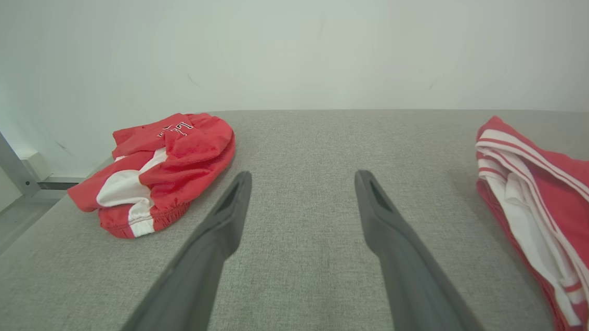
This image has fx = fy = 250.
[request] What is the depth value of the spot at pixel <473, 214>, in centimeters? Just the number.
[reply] 22.5
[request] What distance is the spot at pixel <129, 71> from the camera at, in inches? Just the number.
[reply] 24.4
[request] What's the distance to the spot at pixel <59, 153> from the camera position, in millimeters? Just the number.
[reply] 753
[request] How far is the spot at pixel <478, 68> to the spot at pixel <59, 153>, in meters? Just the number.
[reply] 1.167
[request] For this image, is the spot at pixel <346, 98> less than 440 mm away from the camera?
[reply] no
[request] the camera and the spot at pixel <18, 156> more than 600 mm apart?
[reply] yes
